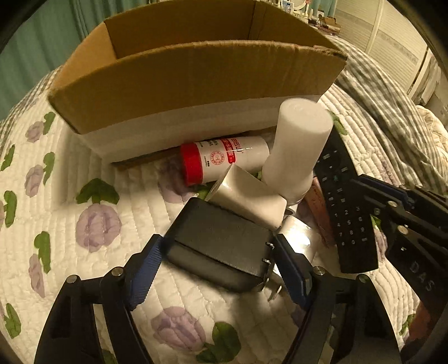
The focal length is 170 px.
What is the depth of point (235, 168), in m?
0.114
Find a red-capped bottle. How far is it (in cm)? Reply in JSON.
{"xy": [221, 162], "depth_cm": 13.0}
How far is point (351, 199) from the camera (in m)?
0.105
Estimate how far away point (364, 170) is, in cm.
15.0
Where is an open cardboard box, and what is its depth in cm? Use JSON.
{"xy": [196, 78], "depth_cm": 7.7}
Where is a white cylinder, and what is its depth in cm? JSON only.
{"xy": [296, 151], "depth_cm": 8.8}
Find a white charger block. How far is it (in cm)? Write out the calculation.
Pixel: (246, 196)
Endpoints: (241, 216), (258, 178)
Apparent size = √((258 − 241)² + (216 − 178)²) = 42 px
Actual size ≈ 2.9 cm
Distance from the camera = focal length × actual size ÷ apparent size = 170 × 2.9 ÷ 42 = 11.7 cm
